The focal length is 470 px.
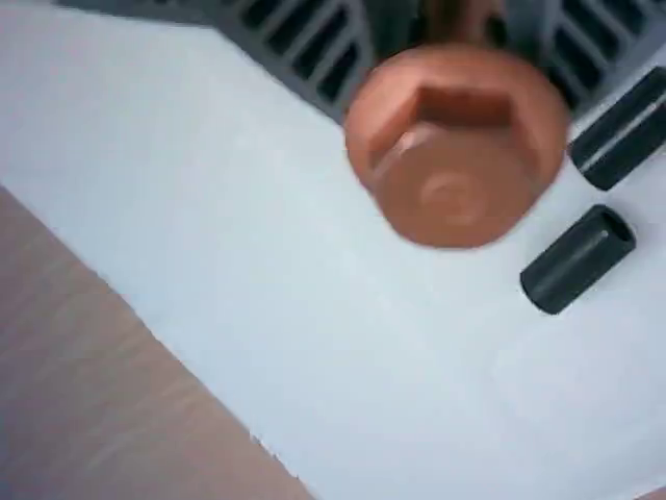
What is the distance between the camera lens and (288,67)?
7.4cm

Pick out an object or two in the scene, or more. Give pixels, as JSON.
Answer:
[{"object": "copper bolt", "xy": [456, 146]}]
